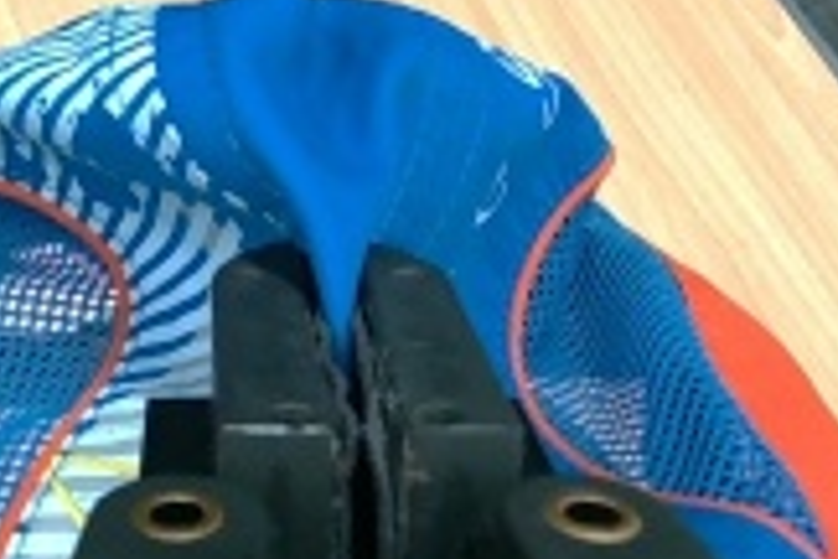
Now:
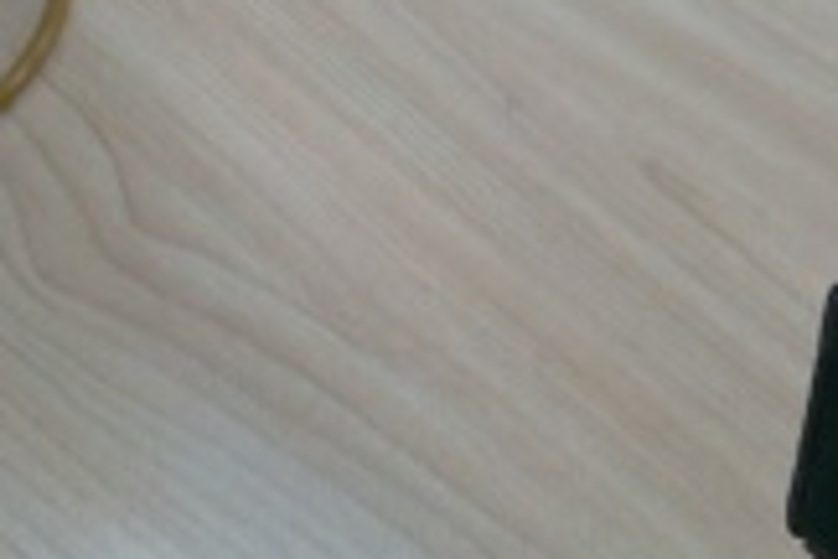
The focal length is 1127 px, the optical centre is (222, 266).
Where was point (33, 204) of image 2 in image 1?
out of view
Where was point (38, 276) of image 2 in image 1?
out of view
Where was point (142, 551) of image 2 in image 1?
out of view
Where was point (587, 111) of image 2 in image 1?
out of view
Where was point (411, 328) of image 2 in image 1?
out of view
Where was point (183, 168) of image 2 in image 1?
out of view
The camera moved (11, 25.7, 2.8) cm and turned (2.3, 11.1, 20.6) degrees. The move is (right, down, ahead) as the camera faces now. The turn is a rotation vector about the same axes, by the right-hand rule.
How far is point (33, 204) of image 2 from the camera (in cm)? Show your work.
In image 1: out of view, so can't triangulate
Depth ≈ 25.6 cm
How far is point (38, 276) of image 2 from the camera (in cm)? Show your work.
In image 1: out of view, so can't triangulate
Depth ≈ 24.6 cm
